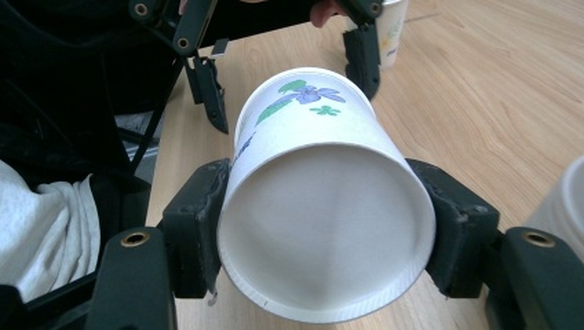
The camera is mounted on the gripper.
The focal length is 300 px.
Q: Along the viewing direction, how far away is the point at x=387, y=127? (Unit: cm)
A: 29.1 cm
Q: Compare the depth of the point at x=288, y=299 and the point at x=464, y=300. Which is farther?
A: the point at x=464, y=300
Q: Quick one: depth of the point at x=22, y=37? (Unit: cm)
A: 27.1 cm
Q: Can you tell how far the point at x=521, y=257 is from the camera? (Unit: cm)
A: 6.0 cm
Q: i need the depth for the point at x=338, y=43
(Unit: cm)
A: 41.6 cm
